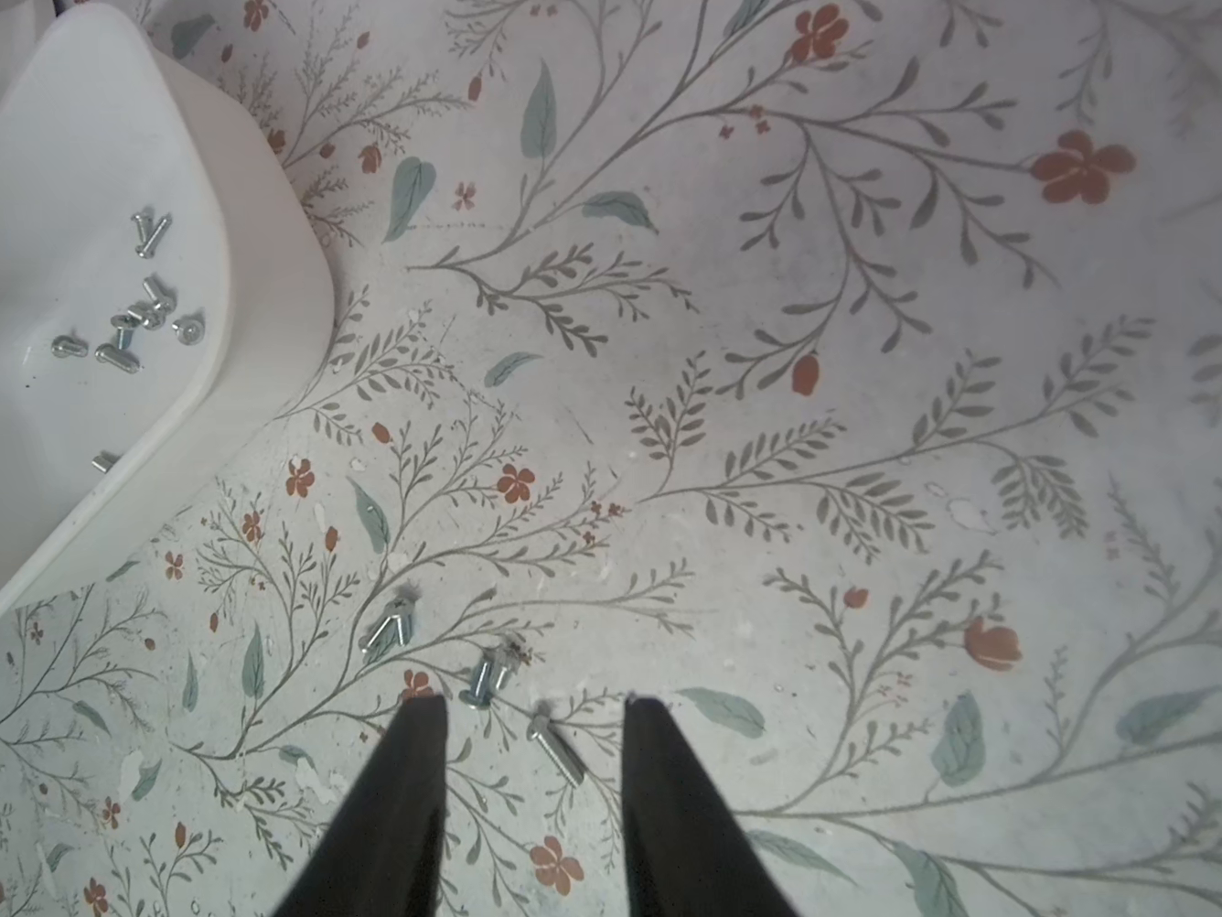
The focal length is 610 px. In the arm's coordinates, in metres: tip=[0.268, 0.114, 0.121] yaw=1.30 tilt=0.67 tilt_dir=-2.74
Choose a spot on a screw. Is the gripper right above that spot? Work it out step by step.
Screw: at (541, 730)
Spot straight below the gripper: (690, 572)
Gap right in the picture ≈ -0.050 m
Gap up in the picture ≈ -0.055 m
Picture right, in the arm's axes = (cos(yaw), sin(yaw)) = (cos(1.30), sin(1.30)) = (0.267, 0.964)
Picture up, in the arm's axes = (-sin(yaw), cos(yaw)) = (-0.964, 0.267)
Move = gap right × picture right + gap up × picture up = -0.050 × (0.267, 0.964) + (-0.055) × (-0.964, 0.267) = (0.040, -0.063) m
Goal = tip + move = (0.268, 0.114) + (0.040, -0.063) = (0.308, 0.051) m
Distance to move = √(0.040² + (-0.063)²) = 0.075 m
Lined up (within 0.02 m)? 0.075 ≥ 0.02, so no
